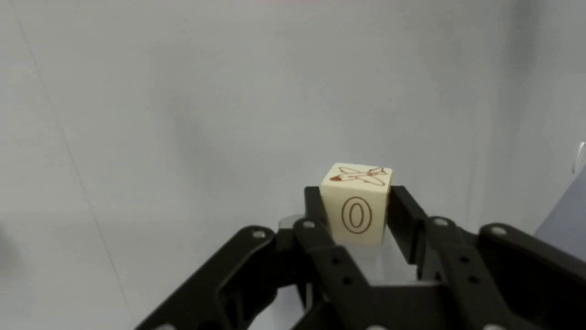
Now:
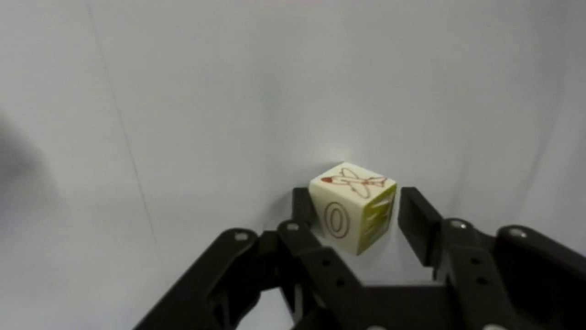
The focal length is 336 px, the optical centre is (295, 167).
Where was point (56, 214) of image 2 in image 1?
[22, 285]
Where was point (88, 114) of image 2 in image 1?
[49, 182]
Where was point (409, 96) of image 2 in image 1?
[343, 124]
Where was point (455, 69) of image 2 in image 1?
[377, 97]
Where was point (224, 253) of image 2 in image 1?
on the gripper
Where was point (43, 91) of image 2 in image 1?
[5, 166]
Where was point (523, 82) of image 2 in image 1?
[436, 101]
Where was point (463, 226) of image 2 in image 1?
on the gripper
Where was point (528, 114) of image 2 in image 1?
[446, 126]
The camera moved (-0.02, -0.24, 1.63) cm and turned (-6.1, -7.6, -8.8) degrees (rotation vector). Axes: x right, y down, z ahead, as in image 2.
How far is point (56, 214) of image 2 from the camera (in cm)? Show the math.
Same point in image 1: (22, 285)
Lens distortion: small
Without the rotation = (22, 285) rotated by (6.1, 7.6, 8.8) degrees = (84, 203)
Shift in x = 84 - 56 = 28 px
Pixels from centre = 84 - 295 = -211 px
Depth = (focal length * move right - pixels from centre * move ahead) / shift = (336 * (-0.02) - (-211) * 1.63) / 28 = (-6.72 - (-343.93)) / 28 = 337.21 / 28 = 12.0 cm
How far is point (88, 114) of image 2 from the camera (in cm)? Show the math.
Same point in image 1: (49, 182)
Lens distortion: small
Without the rotation = (49, 182) rotated by (6.1, 7.6, 8.8) degrees = (113, 115)
Shift in x = 113 - 88 = 25 px
Pixels from centre = 113 - 295 = -182 px
Depth = (focal length * move right - pixels from centre * move ahead) / shift = (336 * (-0.02) - (-182) * 1.63) / 25 = (-6.72 - (-296.66)) / 25 = 289.94 / 25 = 11.6 cm
